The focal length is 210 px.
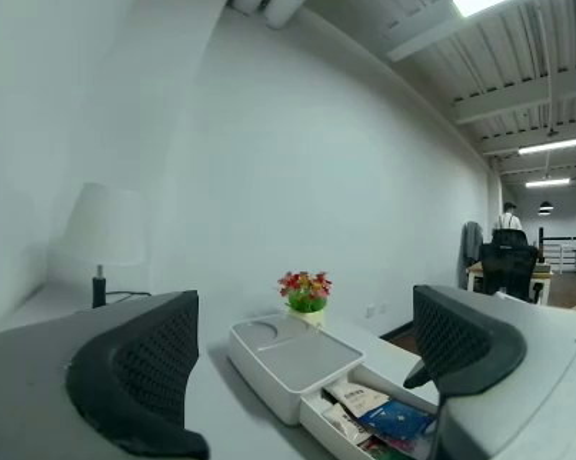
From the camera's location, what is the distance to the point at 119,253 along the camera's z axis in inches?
16.76

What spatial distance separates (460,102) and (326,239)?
2.907 metres

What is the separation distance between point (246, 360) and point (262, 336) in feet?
0.228

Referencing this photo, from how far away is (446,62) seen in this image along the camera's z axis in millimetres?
1534

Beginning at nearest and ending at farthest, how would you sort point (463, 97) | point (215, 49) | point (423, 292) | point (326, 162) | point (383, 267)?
1. point (423, 292)
2. point (215, 49)
3. point (326, 162)
4. point (383, 267)
5. point (463, 97)

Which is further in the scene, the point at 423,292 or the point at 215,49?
the point at 215,49

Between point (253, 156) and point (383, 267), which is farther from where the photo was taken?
point (383, 267)

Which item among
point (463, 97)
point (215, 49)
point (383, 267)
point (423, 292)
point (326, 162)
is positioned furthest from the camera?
point (463, 97)

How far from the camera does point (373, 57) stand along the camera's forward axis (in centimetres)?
141.1

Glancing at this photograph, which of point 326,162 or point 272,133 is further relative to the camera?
point 326,162

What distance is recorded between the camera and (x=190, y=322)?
0.265ft

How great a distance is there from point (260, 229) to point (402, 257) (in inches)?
56.87

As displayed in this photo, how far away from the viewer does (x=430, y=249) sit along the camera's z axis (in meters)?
2.237

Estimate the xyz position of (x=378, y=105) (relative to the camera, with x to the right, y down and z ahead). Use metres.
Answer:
(0.802, -1.084, 1.591)

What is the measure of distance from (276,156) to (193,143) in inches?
18.32

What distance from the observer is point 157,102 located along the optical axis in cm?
67.7

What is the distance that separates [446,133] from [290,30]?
8.470ft

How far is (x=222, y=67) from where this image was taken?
957 mm

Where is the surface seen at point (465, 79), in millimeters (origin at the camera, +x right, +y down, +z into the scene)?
(2179, -1725, 1701)

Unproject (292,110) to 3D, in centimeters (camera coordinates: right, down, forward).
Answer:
(1.9, -74.0, 120.6)

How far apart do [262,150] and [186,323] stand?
1176 millimetres

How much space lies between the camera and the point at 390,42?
4.447ft

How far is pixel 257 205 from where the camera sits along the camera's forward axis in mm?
1181
